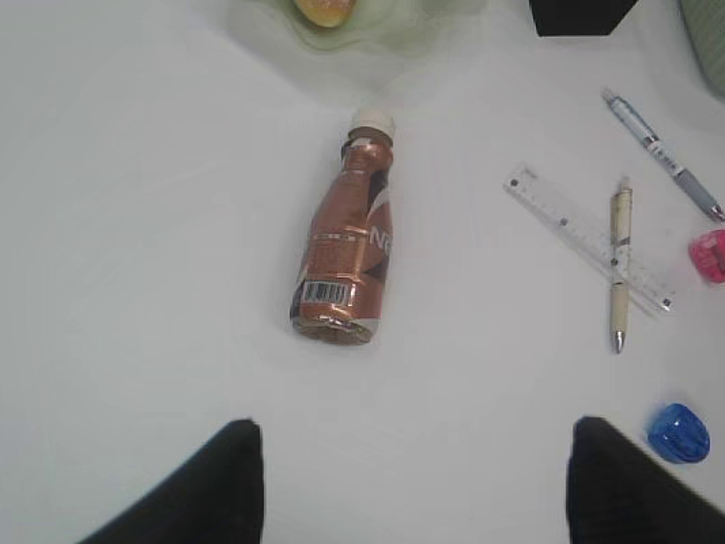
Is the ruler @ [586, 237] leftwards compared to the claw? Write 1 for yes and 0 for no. 0
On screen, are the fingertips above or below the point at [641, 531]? above
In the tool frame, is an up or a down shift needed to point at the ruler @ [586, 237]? down
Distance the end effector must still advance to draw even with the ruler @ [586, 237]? approx. 40.6 cm
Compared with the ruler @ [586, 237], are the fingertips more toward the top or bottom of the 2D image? bottom
